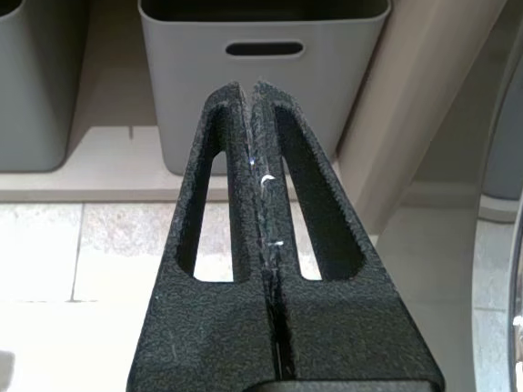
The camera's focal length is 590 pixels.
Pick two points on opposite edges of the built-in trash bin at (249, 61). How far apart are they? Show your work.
Actual span ≈ 23.3 cm
Edge pixels: (148, 61), (367, 61)
Span in pixels = 367 - 148 = 219 px
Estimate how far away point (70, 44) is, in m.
0.846
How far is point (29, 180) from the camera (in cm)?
82.3
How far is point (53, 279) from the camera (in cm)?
77.5
